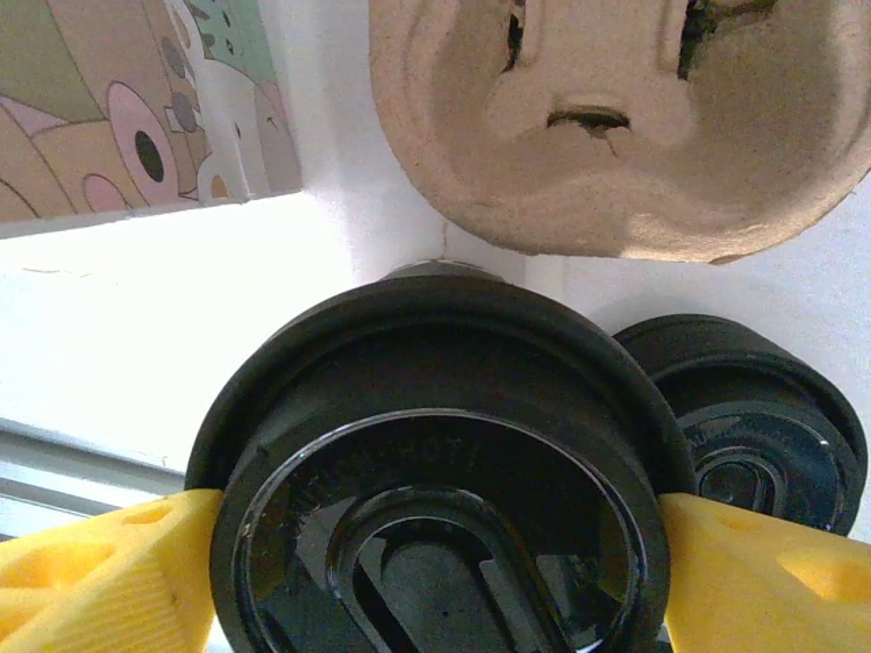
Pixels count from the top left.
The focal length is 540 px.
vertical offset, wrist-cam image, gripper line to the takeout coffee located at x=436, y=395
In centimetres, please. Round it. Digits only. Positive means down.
-3
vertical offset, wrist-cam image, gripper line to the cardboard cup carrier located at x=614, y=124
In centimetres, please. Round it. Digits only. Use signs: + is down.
-6
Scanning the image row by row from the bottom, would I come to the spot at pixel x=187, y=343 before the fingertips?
no
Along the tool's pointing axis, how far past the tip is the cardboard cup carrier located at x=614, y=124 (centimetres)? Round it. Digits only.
8
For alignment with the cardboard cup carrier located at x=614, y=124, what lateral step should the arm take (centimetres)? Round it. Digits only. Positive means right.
5
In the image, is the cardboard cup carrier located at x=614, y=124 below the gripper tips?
no
